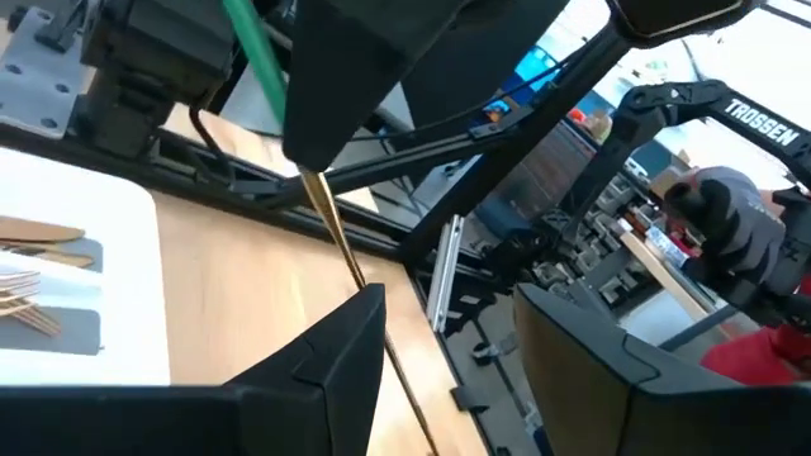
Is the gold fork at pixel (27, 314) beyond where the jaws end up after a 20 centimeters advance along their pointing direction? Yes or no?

No.

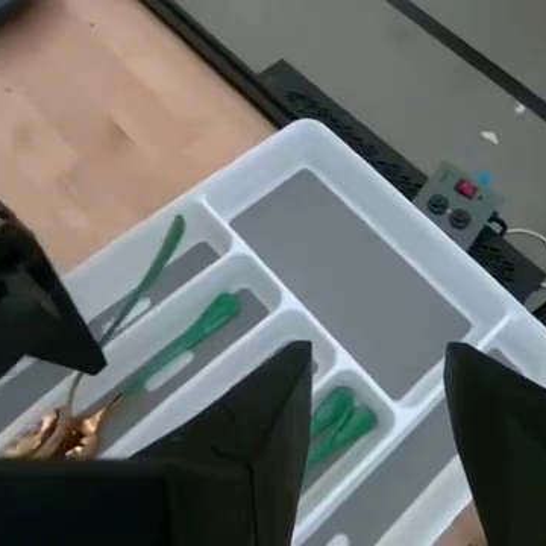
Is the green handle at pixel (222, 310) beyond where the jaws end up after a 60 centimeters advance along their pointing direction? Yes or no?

No.

